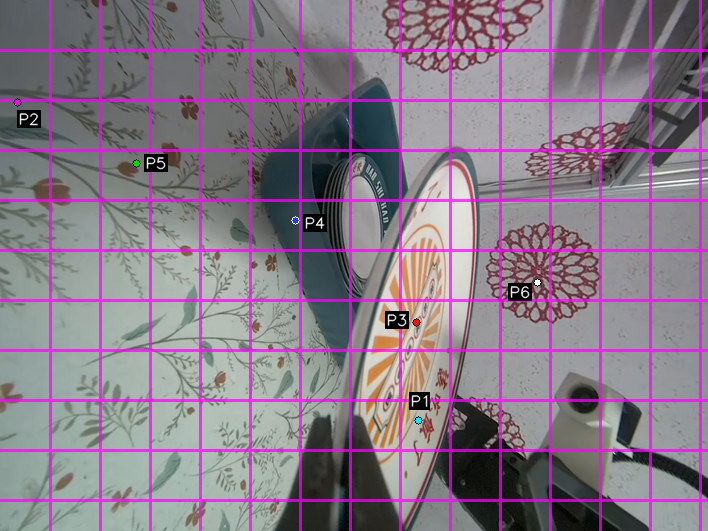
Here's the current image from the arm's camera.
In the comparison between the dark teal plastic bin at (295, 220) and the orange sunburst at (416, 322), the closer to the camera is the orange sunburst.
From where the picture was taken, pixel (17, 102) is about 135 millimeters away.
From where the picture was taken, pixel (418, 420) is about 188 millimeters away.
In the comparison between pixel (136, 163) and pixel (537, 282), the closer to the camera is pixel (136, 163).
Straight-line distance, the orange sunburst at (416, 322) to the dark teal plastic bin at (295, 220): 150 millimeters.
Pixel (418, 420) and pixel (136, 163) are 237 millimeters apart.
